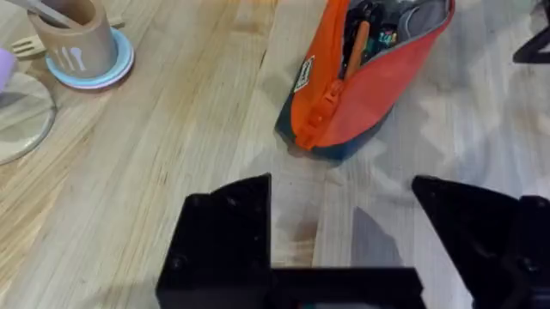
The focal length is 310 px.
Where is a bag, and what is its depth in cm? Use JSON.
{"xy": [337, 107], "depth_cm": 25.2}
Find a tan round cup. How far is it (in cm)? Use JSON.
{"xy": [81, 50], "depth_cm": 27.7}
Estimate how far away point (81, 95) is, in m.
0.314
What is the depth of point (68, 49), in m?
0.273
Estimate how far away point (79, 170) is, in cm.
28.3
